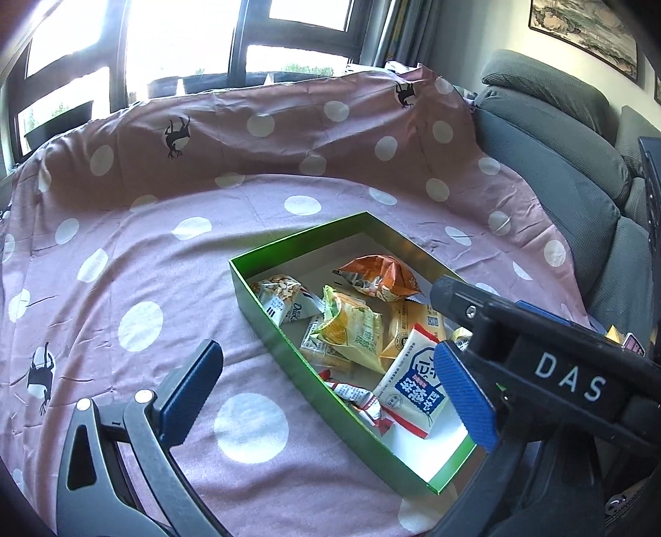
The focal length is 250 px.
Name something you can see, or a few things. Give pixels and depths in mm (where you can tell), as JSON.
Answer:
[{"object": "polka-dot sheet", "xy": [165, 269], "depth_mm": 300}, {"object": "grey sofa", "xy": [549, 157]}]

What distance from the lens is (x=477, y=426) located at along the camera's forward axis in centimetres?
6.4

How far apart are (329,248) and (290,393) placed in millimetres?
189

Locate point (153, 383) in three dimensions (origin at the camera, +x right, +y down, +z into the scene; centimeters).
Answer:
(-18.1, 11.4, 19.2)

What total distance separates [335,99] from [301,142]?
0.556 feet

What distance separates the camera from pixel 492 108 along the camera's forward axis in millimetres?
651

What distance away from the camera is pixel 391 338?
0.833ft

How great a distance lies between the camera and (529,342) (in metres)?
0.06

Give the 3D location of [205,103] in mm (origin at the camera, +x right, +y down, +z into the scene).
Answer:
(-298, -396, 449)

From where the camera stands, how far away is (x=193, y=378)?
79 millimetres

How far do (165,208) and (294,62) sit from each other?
46.05 inches

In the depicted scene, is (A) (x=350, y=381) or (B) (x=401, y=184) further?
(B) (x=401, y=184)

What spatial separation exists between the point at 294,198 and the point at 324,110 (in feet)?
0.93

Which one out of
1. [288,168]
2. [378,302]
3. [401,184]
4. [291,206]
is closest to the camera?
[378,302]

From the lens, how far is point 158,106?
0.39 m

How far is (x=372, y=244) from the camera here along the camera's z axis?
1.172 ft

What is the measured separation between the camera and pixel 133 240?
1.056ft

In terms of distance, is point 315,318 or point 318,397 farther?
point 315,318
